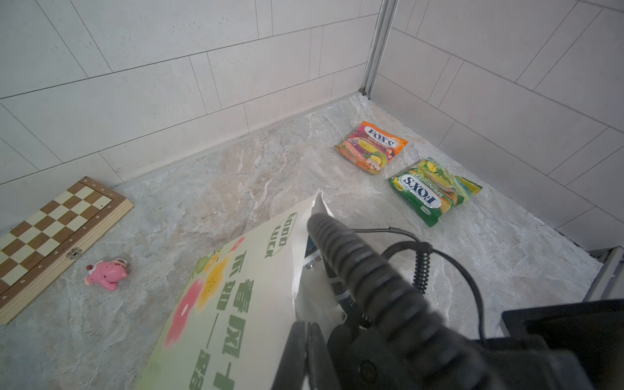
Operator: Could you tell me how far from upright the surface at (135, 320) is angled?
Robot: 90 deg
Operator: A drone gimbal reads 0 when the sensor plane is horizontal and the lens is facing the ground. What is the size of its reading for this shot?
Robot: 39 deg
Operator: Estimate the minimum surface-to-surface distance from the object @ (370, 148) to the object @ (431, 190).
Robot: 3 cm
